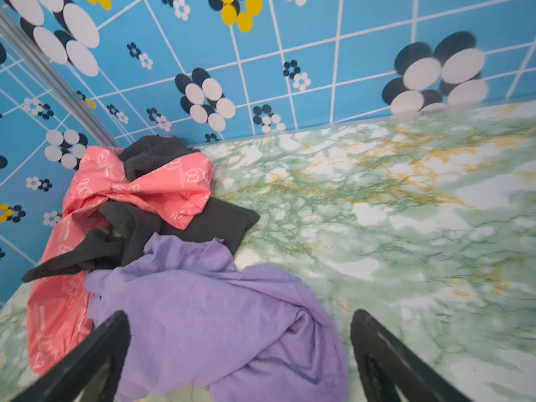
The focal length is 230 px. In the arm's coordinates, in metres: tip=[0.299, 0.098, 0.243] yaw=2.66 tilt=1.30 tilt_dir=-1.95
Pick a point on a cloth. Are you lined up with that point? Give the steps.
Cloth: at (204, 312)
Going straight down, the gripper lands at: (312, 400)
Gap right in the picture ~ -0.114 m
Gap up in the picture ~ 0.085 m
Picture right, in the arm's axes = (cos(yaw), sin(yaw)) = (cos(2.66), sin(2.66)) = (-0.886, 0.463)
Picture up, in the arm's axes = (-sin(yaw), cos(yaw)) = (-0.463, -0.886)
Move = gap right * picture right + gap up * picture up = -0.114 * (-0.886, 0.463) + 0.085 * (-0.463, -0.886) = (0.062, -0.128) m
New position = tip + move = (0.299, 0.098) + (0.062, -0.128) = (0.361, -0.030) m
Distance to move = sqrt(0.062**2 + (-0.128)**2) = 0.142 m
Lined up (within 0.02 m)? 0.142 >= 0.02, so no
